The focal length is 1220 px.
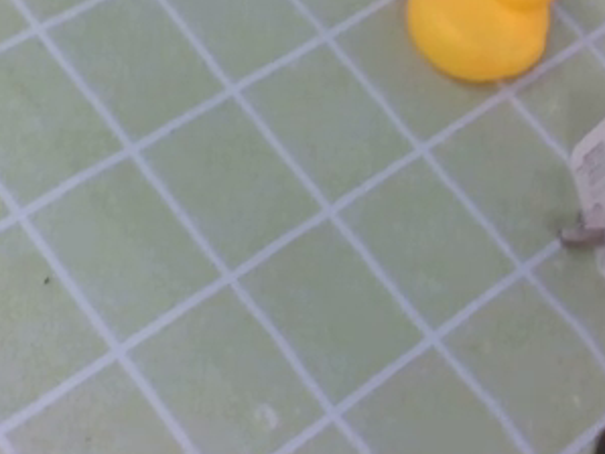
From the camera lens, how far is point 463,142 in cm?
40.9

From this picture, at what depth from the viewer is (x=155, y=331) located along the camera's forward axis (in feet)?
1.142

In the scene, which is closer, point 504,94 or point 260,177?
point 260,177

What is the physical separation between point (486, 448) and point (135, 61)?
0.158m

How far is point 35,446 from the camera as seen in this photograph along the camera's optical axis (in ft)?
1.062

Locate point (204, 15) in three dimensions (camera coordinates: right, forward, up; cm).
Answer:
(-3.2, 39.7, 6.9)

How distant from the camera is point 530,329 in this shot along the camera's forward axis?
38.8 centimetres

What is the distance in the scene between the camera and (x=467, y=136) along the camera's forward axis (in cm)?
41.0

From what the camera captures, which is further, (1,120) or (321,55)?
(321,55)

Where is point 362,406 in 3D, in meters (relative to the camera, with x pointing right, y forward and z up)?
(0.017, 0.360, -0.052)

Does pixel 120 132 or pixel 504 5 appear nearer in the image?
pixel 120 132

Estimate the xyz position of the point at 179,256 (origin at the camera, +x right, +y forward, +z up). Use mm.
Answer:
(-36, 360, -9)

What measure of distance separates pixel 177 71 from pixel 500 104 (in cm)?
11.1

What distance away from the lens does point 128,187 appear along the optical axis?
36.4 cm

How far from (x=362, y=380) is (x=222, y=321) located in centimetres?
4.4

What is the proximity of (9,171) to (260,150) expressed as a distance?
0.079 metres

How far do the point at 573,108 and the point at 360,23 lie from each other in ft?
0.258

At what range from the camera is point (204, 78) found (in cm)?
38.8

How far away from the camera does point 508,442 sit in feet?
1.213

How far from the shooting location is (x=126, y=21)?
387 millimetres

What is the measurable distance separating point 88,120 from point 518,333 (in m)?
0.147
